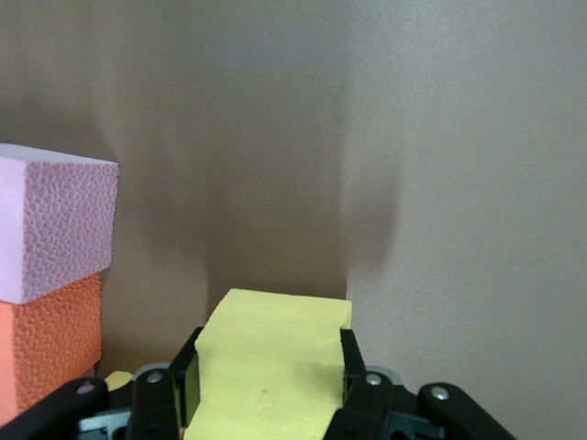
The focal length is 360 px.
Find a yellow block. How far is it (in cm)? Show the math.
Position in the image: (270, 350)
Edges: (199, 363), (342, 377)
Apparent span = sqrt((342 - 199)**2 + (377 - 363)**2) = 144 px
True span ~ 5.3 cm
Distance = focal length * true span / apparent span = 360 * 5.3 / 144 = 13.2 cm
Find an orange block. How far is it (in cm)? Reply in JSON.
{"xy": [49, 334], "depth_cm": 16.9}
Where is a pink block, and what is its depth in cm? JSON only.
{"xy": [58, 196], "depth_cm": 15.3}
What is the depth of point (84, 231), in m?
0.174
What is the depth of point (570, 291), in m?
0.175
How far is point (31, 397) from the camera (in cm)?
16.3
